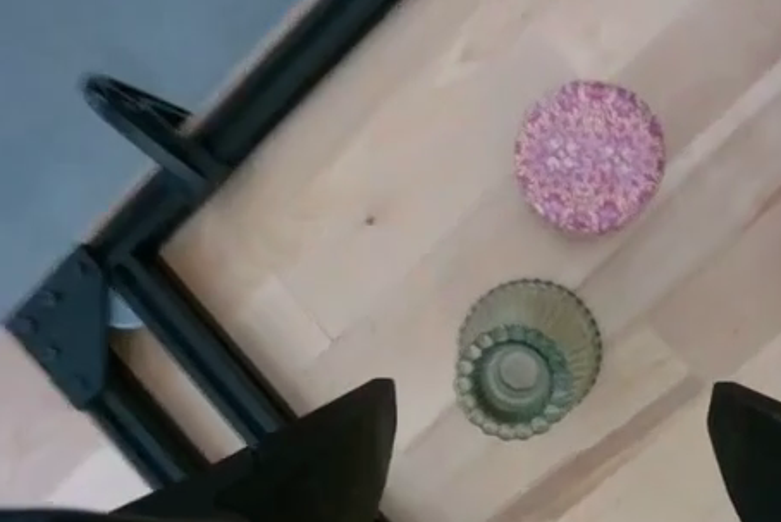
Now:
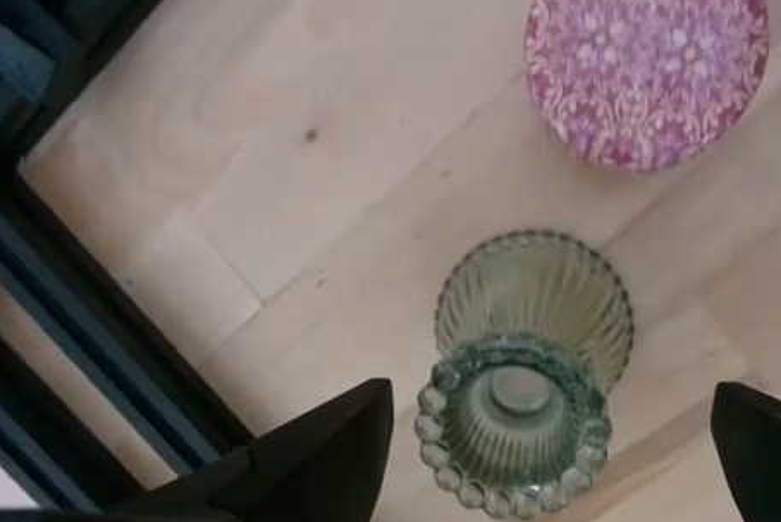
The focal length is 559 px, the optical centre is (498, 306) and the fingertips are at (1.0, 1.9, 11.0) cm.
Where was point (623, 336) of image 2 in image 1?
[593, 350]
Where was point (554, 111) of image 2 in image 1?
[534, 198]
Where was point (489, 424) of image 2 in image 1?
[499, 394]
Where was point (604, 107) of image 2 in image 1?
[566, 194]
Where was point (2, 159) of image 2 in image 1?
[152, 246]
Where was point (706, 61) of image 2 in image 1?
[626, 163]
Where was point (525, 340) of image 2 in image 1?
[520, 330]
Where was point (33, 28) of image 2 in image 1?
[194, 158]
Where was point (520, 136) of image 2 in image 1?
[513, 215]
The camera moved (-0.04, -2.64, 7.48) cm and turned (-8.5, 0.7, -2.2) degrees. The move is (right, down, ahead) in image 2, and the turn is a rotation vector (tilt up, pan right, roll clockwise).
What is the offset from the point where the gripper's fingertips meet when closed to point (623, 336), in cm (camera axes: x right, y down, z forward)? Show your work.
Same point in image 1: (593, 350)
Lens distortion: small
With the camera's turn undone = (593, 350) rotated by (8.5, -0.7, 2.2) degrees = (586, 270)
Shift in y = 270 − 336 = -66 px
Pixels from centre = 270 − 306 = -36 px
Depth = (focal length × move down − pixels from centre × move ahead) / shift = (559 × (-2.64) − (-36) × 7.48) / (-66) = (-1475.76 − (-269.28)) / (-66) = -1206.48 / (-66) = 18.3 cm
Right of the camera = (x − centre x) × depth / focal length = (623 − 498) × 18.3 / 559 = 4.1 cm
Down from the camera = (y − centre y) × depth / focal length = (336 − 306) × 18.3 / 559 = 1.0 cm
From the fingertips = (right, down, depth) − fingertips = (4.1, 1.0, 18.3) − (1.0, 1.9, 11.0) = (3.1, -0.9, 7.3) cm
Between the fingers? no
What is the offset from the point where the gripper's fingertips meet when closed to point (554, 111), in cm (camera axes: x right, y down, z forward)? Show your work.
Same point in image 1: (534, 198)
Lens distortion: small
With the camera's turn undone = (534, 198) rotated by (8.5, -0.7, 2.2) degrees = (534, 110)
Shift in x = 534 − 554 = -20 px
Pixels from centre = 534 − 498 = 36 px
Depth = (focal length × move right − pixels from centre × move ahead) / shift = (559 × (-0.04) − 36 × 7.48) / (-20) = (-22.36 − 269.28) / (-20) = -291.64 / (-20) = 14.6 cm
Right of the camera = (x − centre x) × depth / focal length = (554 − 498) × 14.6 / 559 = 1.5 cm
Down from the camera = (y − centre y) × depth / focal length = (111 − 306) × 14.6 / 559 = -5.1 cm
From the fingertips = (right, down, depth) − fingertips = (1.5, -5.1, 14.6) − (1.0, 1.9, 11.0) = (0.5, -7.0, 3.6) cm
Between the fingers? no
